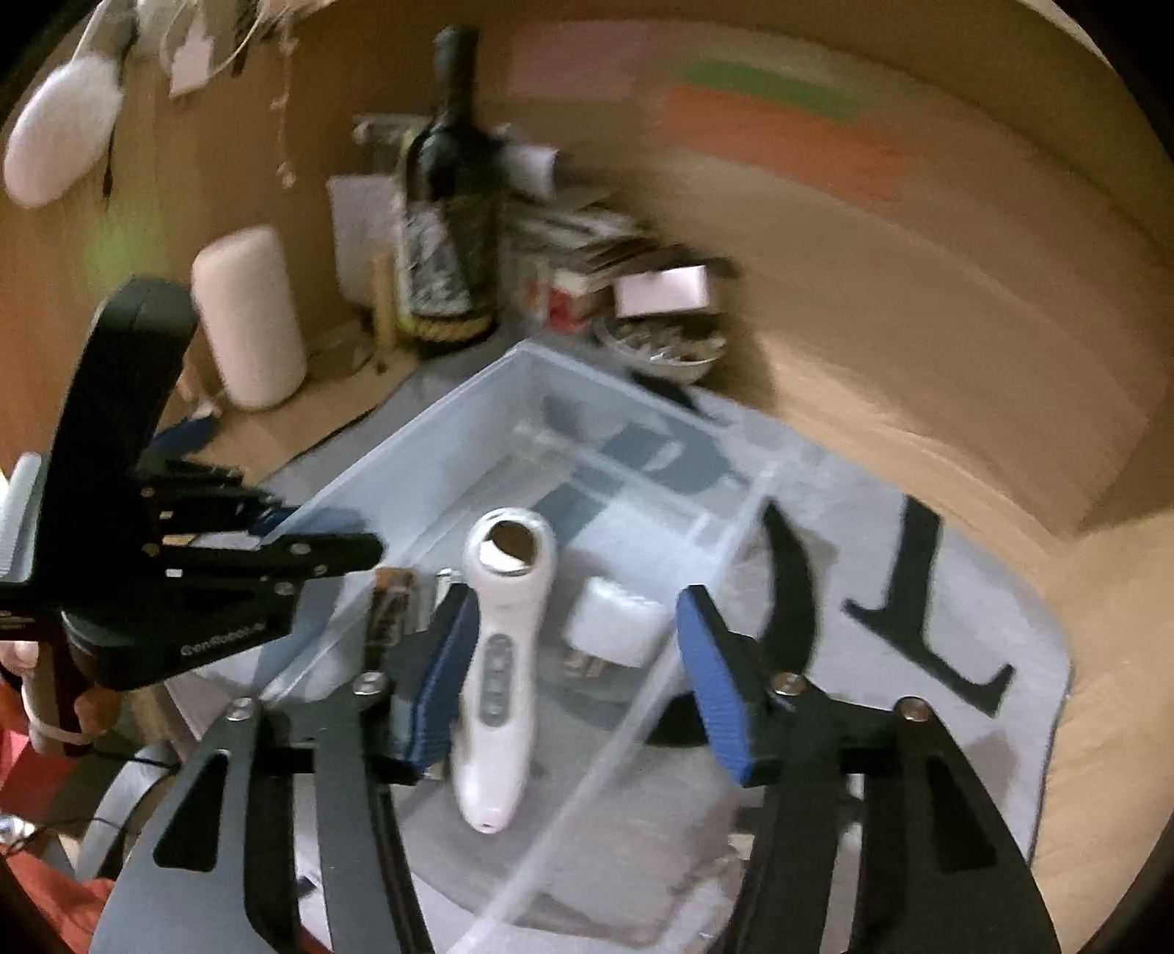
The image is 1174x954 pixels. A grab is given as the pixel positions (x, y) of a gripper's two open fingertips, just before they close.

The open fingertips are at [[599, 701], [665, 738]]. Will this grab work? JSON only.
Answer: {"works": true}

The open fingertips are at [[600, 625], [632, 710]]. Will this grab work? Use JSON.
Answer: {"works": false, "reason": "finger_hits_object"}

